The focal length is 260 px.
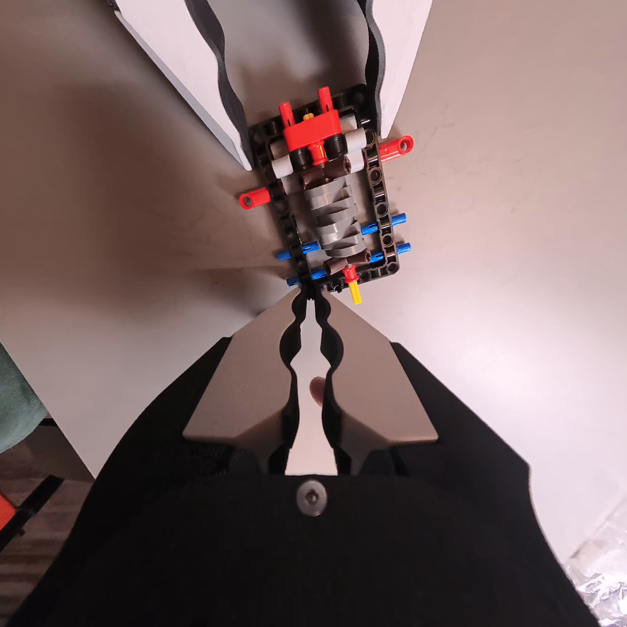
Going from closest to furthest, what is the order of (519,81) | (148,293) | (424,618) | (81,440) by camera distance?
(424,618) < (519,81) < (148,293) < (81,440)

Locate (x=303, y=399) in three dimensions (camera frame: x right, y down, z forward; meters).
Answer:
(-0.008, 0.066, 0.201)

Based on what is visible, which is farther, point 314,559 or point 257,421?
point 257,421

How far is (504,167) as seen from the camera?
0.437 feet

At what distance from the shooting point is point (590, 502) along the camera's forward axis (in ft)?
0.812

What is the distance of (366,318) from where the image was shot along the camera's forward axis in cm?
17.1

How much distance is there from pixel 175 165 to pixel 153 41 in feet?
0.209

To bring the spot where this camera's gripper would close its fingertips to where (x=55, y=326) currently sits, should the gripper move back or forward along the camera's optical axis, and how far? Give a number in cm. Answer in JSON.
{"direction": "forward", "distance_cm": 2.5}

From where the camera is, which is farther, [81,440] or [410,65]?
[81,440]

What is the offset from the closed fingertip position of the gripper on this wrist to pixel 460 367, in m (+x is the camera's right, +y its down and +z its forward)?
(0.104, 0.053, 0.033)

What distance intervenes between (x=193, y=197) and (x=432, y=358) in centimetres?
17.9

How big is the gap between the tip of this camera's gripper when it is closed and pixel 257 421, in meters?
0.096

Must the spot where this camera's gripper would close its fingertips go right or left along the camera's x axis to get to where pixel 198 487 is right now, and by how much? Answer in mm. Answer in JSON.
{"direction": "left", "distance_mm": 22}

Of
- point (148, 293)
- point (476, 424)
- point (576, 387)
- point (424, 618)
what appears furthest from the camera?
point (576, 387)

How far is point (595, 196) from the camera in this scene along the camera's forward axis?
13.8 centimetres

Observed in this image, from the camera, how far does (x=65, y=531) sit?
1.655 metres

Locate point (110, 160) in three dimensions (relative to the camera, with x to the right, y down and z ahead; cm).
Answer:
(-10.5, -7.9, 13.5)

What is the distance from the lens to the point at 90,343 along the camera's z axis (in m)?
0.183

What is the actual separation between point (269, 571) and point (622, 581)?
0.472 metres

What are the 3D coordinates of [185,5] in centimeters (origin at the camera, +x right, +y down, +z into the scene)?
(-3.5, -8.3, 7.1)

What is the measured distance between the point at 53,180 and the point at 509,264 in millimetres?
257

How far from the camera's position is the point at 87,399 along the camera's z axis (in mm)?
205

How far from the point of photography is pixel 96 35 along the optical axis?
4.52 inches

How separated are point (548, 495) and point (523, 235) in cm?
25.4

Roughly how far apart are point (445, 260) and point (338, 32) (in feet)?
0.391

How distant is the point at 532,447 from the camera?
21.8cm

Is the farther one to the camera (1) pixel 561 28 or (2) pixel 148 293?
(2) pixel 148 293
